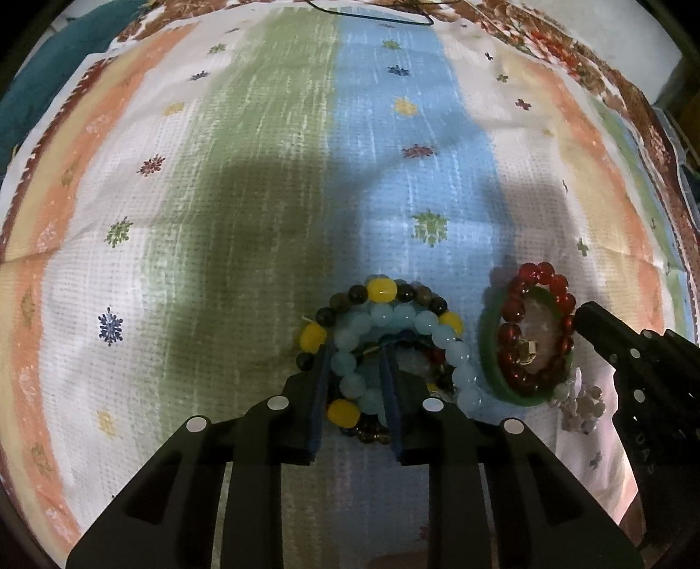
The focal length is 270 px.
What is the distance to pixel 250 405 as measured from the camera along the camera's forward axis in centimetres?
11.0

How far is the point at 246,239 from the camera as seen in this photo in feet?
0.431

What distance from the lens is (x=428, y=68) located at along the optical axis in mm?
192

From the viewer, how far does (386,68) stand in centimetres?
18.4

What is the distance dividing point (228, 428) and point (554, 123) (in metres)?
0.387

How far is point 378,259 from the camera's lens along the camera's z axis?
0.135m

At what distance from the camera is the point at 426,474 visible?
11.2cm

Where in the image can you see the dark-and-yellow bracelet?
(380,293)

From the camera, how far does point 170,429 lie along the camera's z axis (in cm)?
9.8

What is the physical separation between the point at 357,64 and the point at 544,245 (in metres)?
0.217

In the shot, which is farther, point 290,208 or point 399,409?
point 290,208

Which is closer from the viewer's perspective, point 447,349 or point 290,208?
point 447,349

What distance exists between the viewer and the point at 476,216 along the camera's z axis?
0.146 meters

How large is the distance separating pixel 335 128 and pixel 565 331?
19.7 centimetres

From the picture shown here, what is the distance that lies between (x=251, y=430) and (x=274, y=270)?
8.2 centimetres

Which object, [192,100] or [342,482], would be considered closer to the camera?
[342,482]

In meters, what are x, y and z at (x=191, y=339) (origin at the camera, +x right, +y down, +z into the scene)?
(-0.081, 0.025, 0.114)

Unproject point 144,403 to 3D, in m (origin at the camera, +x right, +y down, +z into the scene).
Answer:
(-0.110, 0.060, 0.099)

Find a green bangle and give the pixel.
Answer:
[489,350]
